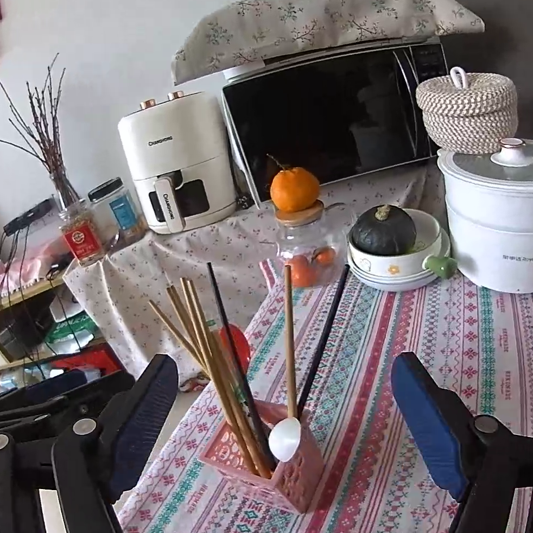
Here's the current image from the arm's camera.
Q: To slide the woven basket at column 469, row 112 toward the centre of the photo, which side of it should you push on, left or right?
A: right
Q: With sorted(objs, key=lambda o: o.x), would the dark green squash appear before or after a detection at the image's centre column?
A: after
